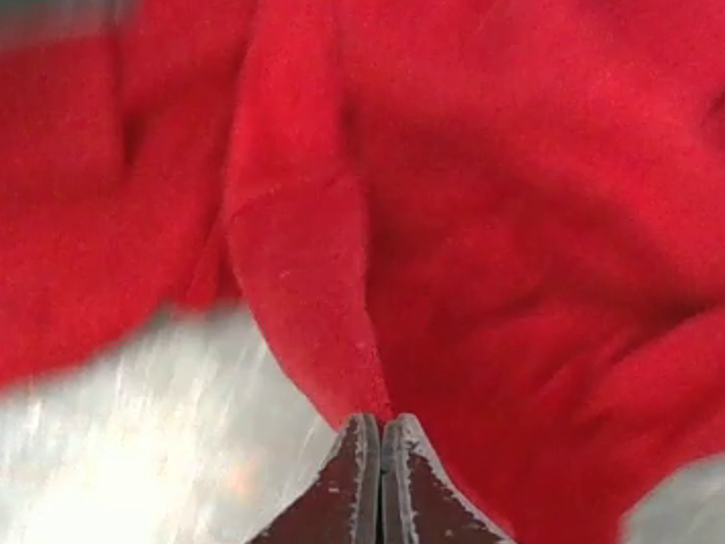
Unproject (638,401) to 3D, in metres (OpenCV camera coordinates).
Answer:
(0.089, 0.042, 0.280)

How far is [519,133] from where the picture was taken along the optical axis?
29.1cm

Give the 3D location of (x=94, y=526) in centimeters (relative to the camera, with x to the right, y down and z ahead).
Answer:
(-9.3, 8.9, 30.4)

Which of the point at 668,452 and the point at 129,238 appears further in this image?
the point at 129,238

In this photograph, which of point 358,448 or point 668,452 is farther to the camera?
point 668,452

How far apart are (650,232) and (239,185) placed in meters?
0.138

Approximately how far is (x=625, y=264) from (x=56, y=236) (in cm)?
20.0

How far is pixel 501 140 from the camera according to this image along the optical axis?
294 millimetres

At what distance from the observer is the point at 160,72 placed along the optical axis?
33.0 centimetres

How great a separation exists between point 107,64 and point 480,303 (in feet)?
0.523

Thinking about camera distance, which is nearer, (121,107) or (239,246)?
(239,246)

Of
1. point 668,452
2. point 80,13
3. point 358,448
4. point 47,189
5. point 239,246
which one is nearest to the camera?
point 358,448

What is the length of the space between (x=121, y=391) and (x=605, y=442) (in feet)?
0.558

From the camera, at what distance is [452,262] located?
12.17 inches

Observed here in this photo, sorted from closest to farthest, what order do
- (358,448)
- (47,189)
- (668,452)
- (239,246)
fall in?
1. (358,448)
2. (668,452)
3. (239,246)
4. (47,189)

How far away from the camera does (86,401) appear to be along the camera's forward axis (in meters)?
0.316

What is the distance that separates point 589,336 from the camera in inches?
11.58

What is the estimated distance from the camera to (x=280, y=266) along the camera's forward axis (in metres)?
0.291

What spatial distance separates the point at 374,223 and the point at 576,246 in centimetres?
7.0

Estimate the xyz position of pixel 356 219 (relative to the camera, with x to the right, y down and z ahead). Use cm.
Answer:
(-0.2, -1.7, 30.4)

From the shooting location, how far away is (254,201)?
12.03 inches

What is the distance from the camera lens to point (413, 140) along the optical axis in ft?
1.009

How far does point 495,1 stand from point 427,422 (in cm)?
14.4
